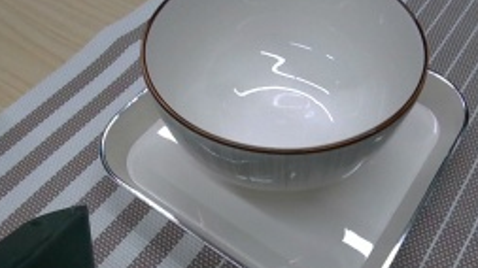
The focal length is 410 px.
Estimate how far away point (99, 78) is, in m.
0.25
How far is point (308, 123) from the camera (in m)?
0.22
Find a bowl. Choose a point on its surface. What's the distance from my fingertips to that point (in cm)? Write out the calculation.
Where the fingertips would meet: pixel (288, 214), depth ~ 11.2 cm
Bowl: pixel (288, 131), depth ~ 22.2 cm
Forward = object depth - fingertip depth = 22.2 - 11.2 = 11.0 cm
Right of the fingertips ~ 0.8 cm
Down from the fingertips ~ -3.8 cm
Straight-line distance = sqrt(forward**2 + right**2 + down**2) = sqrt(11.0**2 + 0.8**2 + (-3.8)**2) = 11.7 cm
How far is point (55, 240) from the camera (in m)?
0.07
